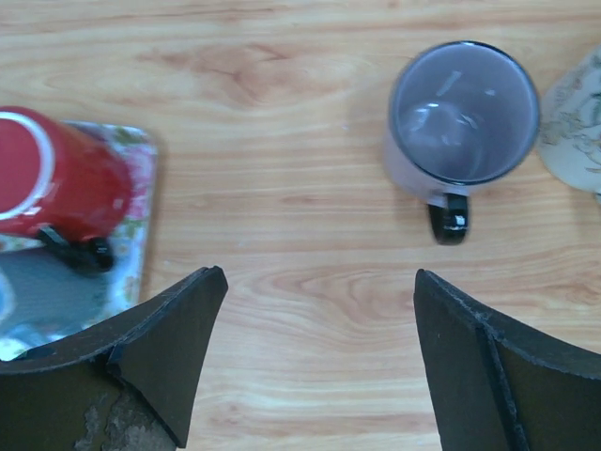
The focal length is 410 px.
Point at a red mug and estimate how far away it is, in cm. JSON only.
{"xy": [33, 178], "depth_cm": 24.8}
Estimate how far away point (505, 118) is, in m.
0.266
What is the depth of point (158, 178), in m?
0.337
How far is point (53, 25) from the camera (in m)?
0.353
